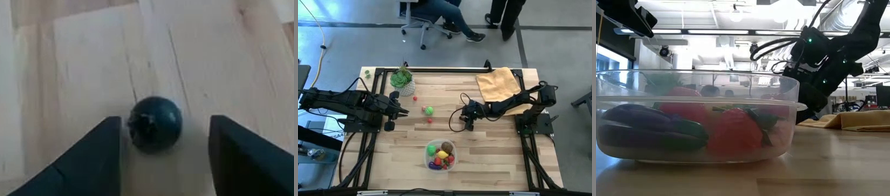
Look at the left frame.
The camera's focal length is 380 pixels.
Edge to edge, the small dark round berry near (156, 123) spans 1.6 centimetres.
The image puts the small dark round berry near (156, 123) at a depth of 10.5 centimetres.
